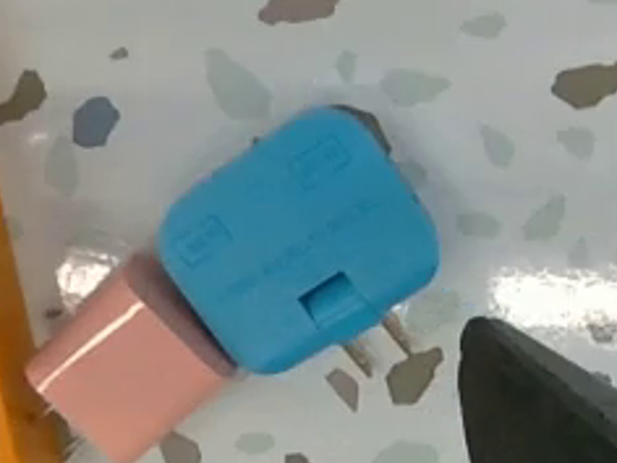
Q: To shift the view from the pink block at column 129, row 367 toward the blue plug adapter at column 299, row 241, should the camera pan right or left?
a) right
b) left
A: a
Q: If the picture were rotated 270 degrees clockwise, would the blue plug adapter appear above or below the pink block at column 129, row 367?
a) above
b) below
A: a
